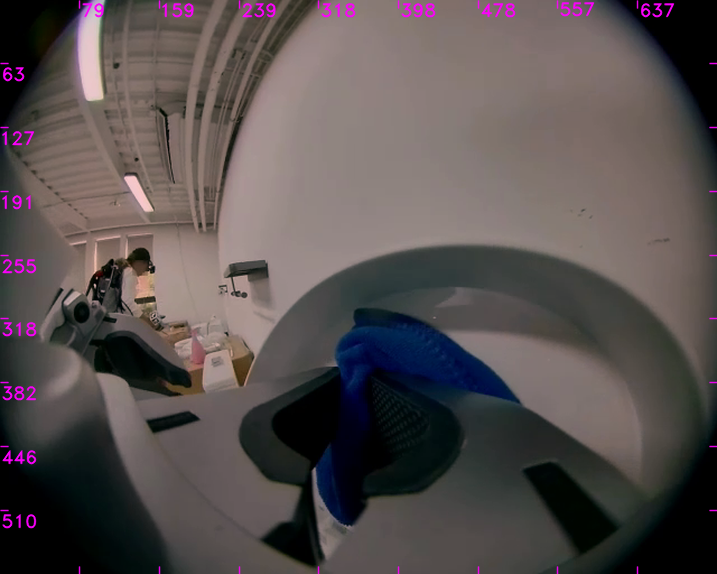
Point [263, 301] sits 0.484 m from the camera.
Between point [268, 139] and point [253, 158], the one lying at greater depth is point [253, 158].
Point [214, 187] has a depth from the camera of 1.979 m.
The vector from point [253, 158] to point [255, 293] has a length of 0.542 m.
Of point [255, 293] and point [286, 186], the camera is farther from point [255, 293].
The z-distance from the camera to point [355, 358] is 0.097 m.
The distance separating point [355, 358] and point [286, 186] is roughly 0.353 m.
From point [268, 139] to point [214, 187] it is 2.767 m.
